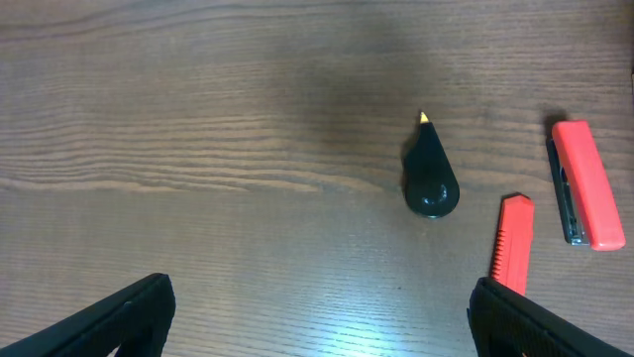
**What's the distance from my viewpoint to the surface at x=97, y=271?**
13.7in

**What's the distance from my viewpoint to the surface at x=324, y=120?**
12.9in

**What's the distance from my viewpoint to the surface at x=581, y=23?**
11.7in

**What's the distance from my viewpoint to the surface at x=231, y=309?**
12.4in

